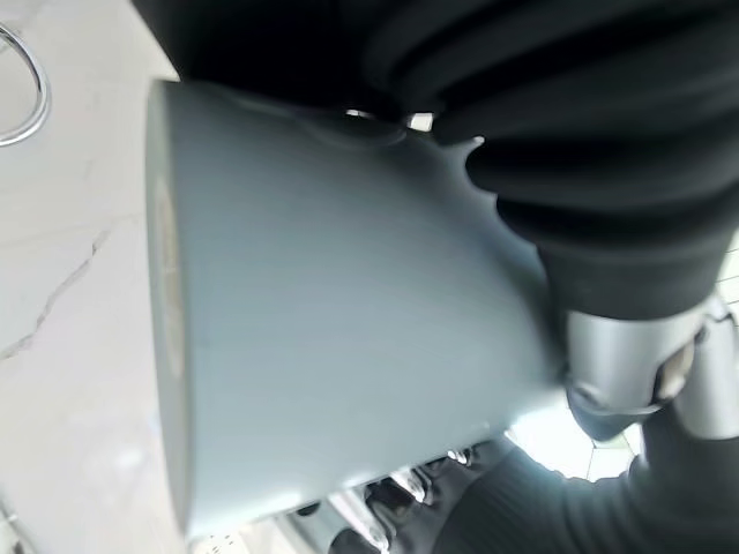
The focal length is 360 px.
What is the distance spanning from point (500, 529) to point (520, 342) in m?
0.130

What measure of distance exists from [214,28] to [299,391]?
65mm

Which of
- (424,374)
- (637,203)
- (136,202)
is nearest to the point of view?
(637,203)

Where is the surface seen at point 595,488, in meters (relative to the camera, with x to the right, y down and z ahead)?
(0.094, 0.082, 0.154)

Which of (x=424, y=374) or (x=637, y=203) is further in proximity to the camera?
(x=424, y=374)

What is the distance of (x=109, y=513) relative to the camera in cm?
52.1

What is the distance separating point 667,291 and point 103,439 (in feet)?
2.305

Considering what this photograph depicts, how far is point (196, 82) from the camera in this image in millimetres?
69

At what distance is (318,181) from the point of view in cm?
6.7

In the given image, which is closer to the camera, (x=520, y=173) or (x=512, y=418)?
(x=520, y=173)

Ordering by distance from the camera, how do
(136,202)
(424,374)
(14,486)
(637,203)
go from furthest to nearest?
1. (136,202)
2. (14,486)
3. (424,374)
4. (637,203)

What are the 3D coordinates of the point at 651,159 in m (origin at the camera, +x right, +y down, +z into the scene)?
(0.037, -0.018, 0.048)

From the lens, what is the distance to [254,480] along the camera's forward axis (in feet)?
0.207

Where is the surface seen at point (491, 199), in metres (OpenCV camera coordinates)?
(0.027, -0.023, 0.084)

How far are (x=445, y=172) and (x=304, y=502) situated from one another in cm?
7.6

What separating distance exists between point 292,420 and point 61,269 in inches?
27.99

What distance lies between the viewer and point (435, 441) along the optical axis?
80mm

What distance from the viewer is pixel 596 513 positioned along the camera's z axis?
14.6cm

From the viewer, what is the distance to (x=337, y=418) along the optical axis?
0.220 feet

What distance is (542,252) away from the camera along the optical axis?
0.074 m

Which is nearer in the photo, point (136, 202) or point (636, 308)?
point (636, 308)

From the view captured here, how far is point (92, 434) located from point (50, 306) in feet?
0.680

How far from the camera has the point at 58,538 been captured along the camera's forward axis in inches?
18.82
